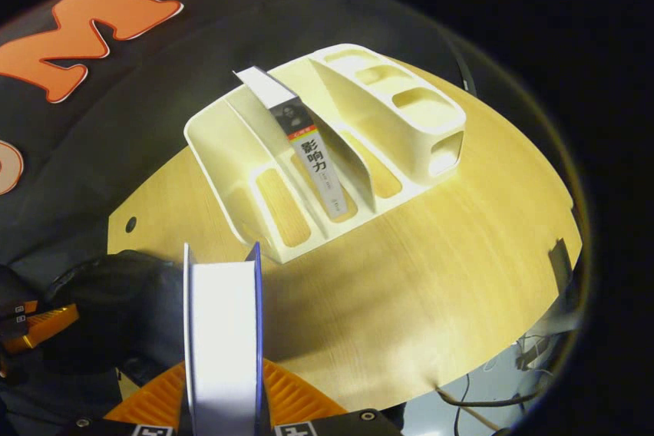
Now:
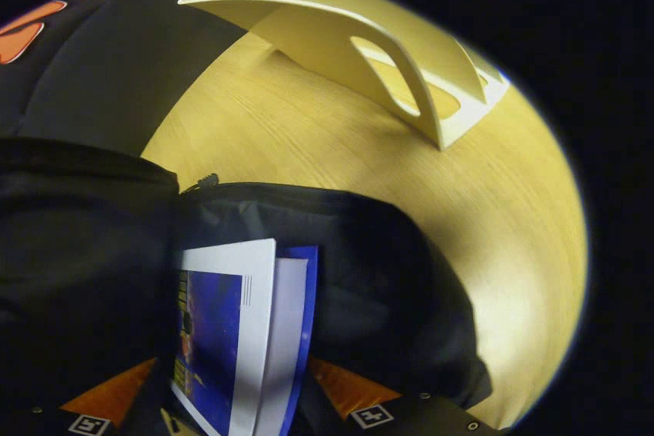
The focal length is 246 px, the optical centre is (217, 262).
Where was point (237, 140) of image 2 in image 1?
[194, 220]
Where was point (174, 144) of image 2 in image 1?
[157, 200]
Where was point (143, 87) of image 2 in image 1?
[146, 148]
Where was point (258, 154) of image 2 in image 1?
[202, 234]
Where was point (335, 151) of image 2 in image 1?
[235, 247]
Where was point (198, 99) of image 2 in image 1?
[181, 171]
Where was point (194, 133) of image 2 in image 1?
[172, 199]
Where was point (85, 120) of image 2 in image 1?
[99, 164]
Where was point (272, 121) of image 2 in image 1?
[214, 217]
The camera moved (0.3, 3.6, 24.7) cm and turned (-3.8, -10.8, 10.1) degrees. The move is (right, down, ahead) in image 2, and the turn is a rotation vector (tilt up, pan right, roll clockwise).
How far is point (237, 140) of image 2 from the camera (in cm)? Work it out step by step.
In image 1: (194, 220)
Lens distortion: too large to triangulate
Depth ≈ 27.3 cm
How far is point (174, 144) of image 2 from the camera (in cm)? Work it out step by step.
In image 1: (157, 200)
Lens distortion: too large to triangulate
Depth ≈ 41.4 cm
